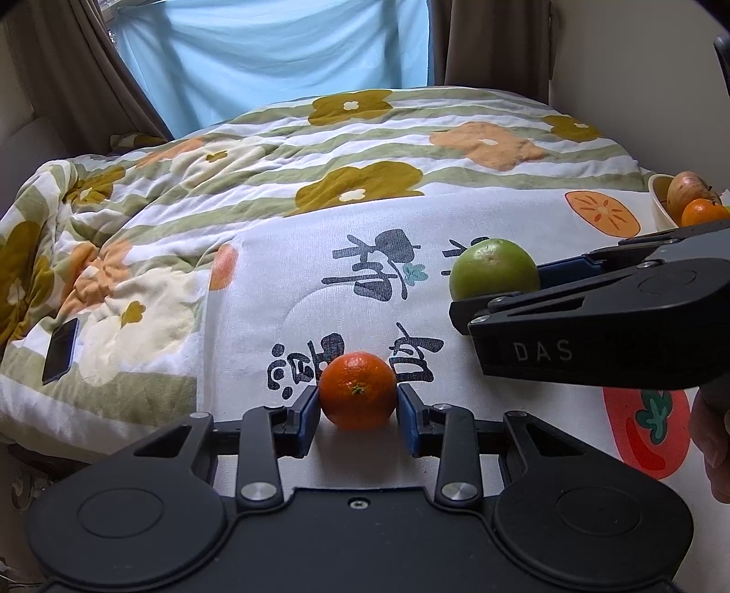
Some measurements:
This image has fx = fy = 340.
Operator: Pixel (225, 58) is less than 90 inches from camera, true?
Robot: Yep
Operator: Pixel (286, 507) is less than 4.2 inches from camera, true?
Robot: Yep
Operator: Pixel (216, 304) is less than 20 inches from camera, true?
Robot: Yep
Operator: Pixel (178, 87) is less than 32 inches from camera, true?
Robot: Nope
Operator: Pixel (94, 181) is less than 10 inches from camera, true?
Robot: Nope
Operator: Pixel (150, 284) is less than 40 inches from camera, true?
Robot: Yep
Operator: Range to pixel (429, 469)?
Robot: 5.8 inches
